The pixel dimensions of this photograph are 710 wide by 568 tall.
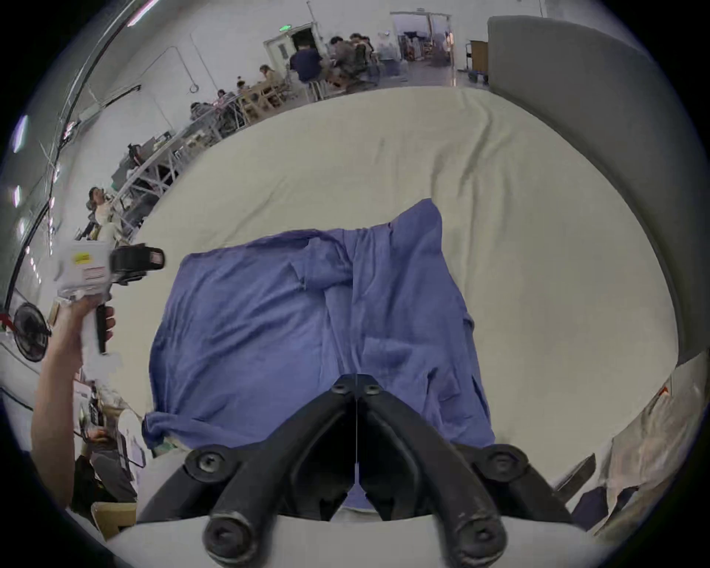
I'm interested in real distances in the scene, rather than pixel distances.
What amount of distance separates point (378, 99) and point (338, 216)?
32.61 inches

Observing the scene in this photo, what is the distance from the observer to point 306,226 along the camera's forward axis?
344 millimetres

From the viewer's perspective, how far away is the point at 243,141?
2.639 ft

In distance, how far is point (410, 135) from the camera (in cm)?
44.8

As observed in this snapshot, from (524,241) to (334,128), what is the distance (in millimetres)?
645

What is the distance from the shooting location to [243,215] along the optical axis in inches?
16.27

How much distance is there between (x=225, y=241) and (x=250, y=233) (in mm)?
71

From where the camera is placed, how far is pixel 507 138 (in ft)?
1.281

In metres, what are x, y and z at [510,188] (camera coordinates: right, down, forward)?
(0.292, -0.179, 0.297)

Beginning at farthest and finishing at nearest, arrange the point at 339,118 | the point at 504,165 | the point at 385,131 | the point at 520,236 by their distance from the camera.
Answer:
the point at 339,118 → the point at 385,131 → the point at 504,165 → the point at 520,236

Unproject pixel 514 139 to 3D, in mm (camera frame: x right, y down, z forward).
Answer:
(451, -409, 385)

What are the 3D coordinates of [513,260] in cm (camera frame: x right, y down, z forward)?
(22.5, -3.3, 24.3)

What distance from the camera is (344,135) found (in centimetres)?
51.7

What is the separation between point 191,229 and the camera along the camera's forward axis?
1.532ft

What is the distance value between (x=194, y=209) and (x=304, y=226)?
0.506 meters

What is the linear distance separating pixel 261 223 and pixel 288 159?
0.874 ft

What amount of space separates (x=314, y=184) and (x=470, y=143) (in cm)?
39.6

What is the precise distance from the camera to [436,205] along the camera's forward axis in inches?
12.03

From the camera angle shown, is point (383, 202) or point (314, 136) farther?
point (314, 136)

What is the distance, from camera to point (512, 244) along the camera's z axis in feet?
0.826

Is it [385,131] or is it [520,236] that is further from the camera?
[385,131]

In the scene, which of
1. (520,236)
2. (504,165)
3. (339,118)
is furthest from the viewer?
(339,118)
